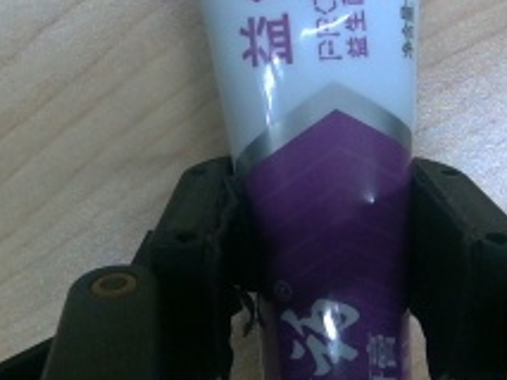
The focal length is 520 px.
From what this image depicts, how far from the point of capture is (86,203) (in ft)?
0.35

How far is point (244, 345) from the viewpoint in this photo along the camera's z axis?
0.325 feet

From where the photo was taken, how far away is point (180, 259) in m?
0.07

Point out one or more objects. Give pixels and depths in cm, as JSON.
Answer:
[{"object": "white-and-purple soft plastic toothpaste tube", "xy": [326, 138], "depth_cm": 7.6}]

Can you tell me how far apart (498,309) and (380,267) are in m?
0.02

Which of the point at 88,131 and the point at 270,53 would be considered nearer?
the point at 270,53

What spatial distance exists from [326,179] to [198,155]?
0.04 metres

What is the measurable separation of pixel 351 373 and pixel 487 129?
5.7 cm

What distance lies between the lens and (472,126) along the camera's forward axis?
101mm

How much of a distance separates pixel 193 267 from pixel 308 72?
0.03 metres

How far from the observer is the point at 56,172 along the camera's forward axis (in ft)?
0.35

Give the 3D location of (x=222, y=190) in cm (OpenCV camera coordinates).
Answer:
(-0.5, 0.0, 8.4)

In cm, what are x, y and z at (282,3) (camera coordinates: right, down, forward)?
(0.4, -2.7, 7.3)

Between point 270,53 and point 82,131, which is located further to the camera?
point 82,131

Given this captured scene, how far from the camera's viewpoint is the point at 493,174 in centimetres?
10.3

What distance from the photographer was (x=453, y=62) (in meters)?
0.10

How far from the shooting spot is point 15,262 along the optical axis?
0.11 m
